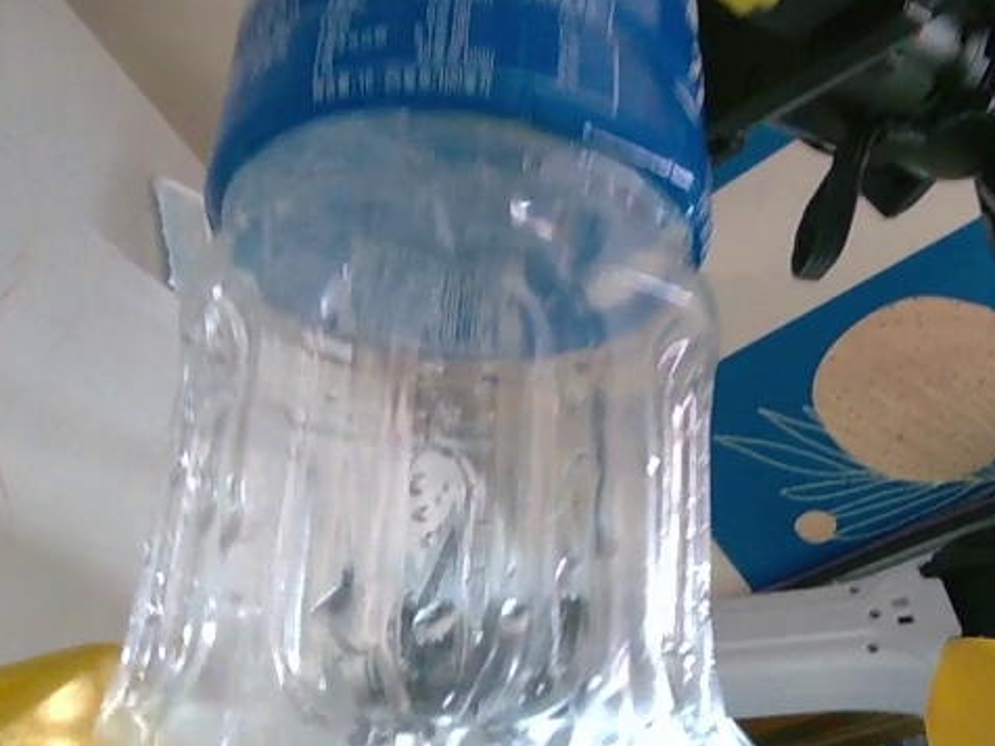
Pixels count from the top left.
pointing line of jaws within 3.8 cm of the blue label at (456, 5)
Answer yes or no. no
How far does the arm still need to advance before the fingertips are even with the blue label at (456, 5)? The approach-axis offset between the TCP and the blue label at (456, 5) is 2.9 cm.
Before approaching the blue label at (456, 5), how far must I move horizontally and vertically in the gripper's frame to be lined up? In the end effector's frame, pointing the fingers straight at the blue label at (456, 5) calls for a shift of 0.9 cm to the left and 7.0 cm up.
